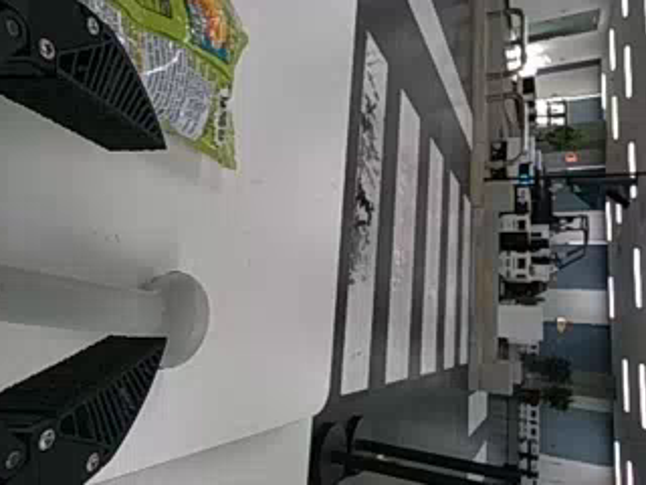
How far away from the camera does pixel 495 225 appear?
7565 millimetres

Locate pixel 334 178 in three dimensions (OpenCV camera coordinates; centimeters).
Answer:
(1.6, -9.3, 64.3)

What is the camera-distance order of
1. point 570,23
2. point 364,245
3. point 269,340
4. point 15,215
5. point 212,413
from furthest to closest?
point 570,23
point 364,245
point 269,340
point 212,413
point 15,215

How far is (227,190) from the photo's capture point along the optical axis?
433mm

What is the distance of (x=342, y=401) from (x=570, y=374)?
12.34 metres

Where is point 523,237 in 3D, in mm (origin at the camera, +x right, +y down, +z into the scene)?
(3887, -98, 8557)

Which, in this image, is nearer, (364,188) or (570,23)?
(364,188)

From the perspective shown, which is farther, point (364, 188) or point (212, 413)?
point (364, 188)

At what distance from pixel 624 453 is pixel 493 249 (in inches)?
269.00

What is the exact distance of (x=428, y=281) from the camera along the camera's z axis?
4121mm

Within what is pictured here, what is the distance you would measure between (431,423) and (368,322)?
6.699ft

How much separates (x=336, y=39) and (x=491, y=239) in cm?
725.5

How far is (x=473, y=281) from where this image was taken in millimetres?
6428

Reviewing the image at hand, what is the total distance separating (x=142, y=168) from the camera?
1.122 ft

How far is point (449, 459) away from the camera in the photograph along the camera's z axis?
233.7cm

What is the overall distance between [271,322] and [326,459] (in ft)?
6.34

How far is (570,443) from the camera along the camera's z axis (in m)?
11.98

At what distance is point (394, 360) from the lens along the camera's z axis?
10.579 feet

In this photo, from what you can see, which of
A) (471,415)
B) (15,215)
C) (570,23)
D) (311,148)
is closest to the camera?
(15,215)

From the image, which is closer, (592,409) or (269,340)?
(269,340)

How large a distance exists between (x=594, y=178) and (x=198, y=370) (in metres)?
6.48

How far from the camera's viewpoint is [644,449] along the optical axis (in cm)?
823.4

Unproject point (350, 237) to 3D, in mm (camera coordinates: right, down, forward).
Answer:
(156, -29, 2547)
